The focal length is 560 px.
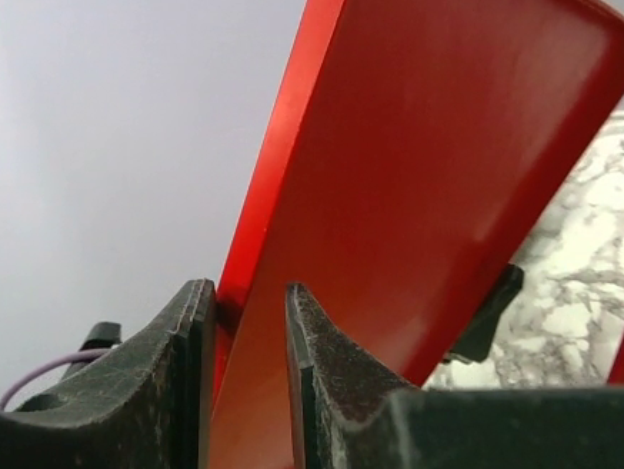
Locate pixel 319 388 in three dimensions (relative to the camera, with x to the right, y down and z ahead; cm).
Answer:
(0.1, 2.2, 8.1)

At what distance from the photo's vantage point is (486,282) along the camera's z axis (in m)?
0.32

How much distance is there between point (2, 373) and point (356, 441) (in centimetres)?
90.5

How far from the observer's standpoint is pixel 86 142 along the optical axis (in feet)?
2.48

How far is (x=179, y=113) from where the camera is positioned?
0.77 meters

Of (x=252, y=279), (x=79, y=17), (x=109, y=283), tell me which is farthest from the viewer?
(x=109, y=283)

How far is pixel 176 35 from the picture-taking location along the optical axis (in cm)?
74.8

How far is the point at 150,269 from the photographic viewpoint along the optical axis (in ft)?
2.63

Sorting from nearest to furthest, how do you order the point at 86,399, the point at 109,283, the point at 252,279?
the point at 86,399 → the point at 252,279 → the point at 109,283

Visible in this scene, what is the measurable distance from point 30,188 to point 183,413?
75.5 centimetres

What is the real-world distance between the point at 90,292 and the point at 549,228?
619mm

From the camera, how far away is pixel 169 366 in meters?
0.09

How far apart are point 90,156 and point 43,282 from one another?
7.70 inches

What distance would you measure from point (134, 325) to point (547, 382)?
1.822 feet

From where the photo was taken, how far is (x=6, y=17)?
2.330 feet

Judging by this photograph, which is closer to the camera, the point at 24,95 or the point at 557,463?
the point at 557,463

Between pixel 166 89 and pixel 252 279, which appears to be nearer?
pixel 252 279

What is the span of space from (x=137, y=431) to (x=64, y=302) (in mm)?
798

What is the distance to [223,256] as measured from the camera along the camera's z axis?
81.4cm

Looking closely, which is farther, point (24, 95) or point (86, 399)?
point (24, 95)

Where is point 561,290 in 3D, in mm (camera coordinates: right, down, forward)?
(259, 58, 601)

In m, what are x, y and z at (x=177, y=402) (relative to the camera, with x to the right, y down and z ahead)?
(-0.024, 0.030, 0.099)

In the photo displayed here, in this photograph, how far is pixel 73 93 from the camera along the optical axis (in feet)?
2.43
